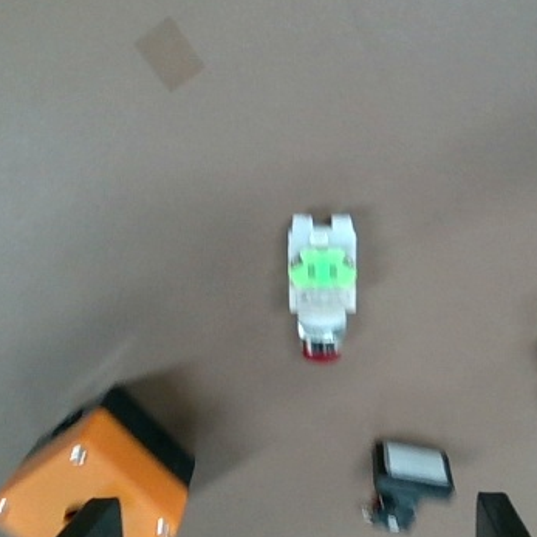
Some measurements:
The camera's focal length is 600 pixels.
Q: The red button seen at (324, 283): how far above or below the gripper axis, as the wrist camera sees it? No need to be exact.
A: Up 5 cm
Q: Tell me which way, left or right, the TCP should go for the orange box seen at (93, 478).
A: Left
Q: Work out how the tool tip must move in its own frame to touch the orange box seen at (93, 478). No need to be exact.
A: Left 12 cm, down 6 cm, forward 15 cm
